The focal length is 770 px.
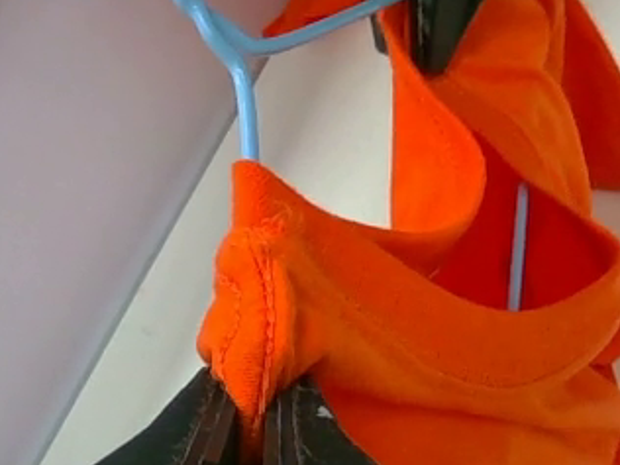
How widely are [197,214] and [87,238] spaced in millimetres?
106

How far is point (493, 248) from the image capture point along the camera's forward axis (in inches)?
9.87

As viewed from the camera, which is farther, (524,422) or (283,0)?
(283,0)

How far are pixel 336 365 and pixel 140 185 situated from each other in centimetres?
64.4

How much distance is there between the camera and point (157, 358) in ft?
2.133

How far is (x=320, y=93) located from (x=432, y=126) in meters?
0.492

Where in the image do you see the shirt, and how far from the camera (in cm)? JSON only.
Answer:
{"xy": [428, 348], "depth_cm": 16.2}

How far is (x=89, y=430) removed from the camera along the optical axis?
0.647 m

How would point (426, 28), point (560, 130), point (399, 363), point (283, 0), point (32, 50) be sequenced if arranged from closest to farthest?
1. point (399, 363)
2. point (426, 28)
3. point (560, 130)
4. point (32, 50)
5. point (283, 0)

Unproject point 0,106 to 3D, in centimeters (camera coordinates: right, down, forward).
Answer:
(-26.2, -10.6, 65.0)

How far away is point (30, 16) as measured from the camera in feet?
2.181

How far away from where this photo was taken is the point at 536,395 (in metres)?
0.194

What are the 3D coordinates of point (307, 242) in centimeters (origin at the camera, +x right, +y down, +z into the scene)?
(-0.1, 0.2, 13.3)

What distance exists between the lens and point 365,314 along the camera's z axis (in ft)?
0.480

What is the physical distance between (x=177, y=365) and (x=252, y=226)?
520mm

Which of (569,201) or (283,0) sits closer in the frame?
(569,201)

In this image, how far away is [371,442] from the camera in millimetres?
155

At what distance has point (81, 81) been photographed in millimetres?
704
